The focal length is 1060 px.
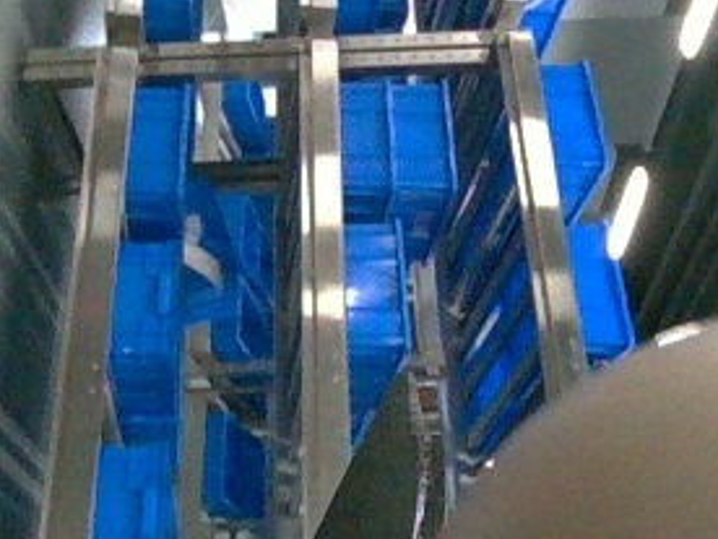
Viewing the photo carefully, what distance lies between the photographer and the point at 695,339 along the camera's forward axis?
8.7 centimetres

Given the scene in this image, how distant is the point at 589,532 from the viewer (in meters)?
0.08

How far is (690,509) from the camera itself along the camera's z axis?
7.4 cm

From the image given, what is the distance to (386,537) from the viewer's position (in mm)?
98

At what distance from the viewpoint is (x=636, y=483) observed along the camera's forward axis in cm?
7.8

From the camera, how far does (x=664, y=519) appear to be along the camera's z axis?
0.07 m
